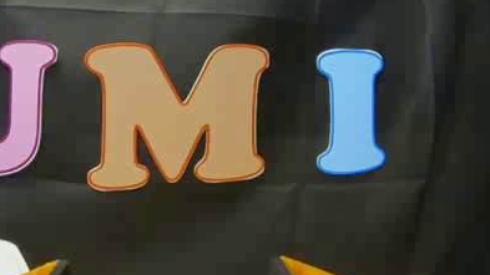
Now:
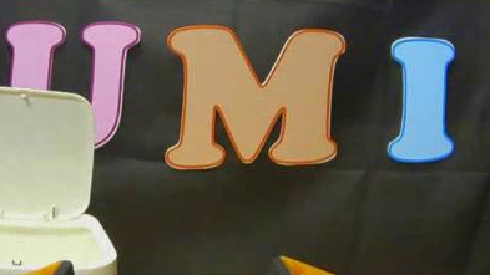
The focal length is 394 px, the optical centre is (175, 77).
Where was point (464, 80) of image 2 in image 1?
[393, 90]
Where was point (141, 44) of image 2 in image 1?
[58, 63]
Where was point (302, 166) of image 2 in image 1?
[229, 183]
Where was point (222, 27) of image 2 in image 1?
[141, 45]
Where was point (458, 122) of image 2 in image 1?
[388, 132]
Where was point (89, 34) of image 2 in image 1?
[5, 53]
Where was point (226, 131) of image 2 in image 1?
[149, 150]
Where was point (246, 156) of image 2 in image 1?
[171, 175]
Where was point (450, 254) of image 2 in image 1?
[389, 265]
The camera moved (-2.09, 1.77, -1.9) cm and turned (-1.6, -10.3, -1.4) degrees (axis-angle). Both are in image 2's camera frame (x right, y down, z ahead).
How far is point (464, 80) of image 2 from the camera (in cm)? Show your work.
Match in image 1: (393, 90)
Lens distortion: too large to triangulate
Depth by eye ≈ 63.5 cm
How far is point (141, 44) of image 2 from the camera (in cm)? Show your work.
Match in image 1: (58, 63)
Lens distortion: small
With the camera's turn undone = (58, 63) rotated by (1.6, 10.3, 1.4) degrees = (132, 51)
Shift in x = 132 − 141 = -9 px, too small to triangulate
Depth by eye ≈ 75.5 cm
